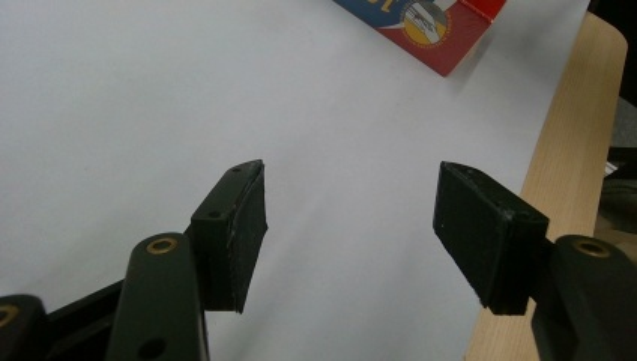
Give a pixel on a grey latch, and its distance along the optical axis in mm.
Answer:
I don't see the grey latch anywhere in the frame.
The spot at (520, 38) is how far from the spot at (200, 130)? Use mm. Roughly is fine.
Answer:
Best guess: 291 millimeters.
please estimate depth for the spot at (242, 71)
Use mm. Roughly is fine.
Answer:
Close to 212 millimeters.
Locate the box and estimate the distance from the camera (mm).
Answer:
(428, 23), 231 millimeters
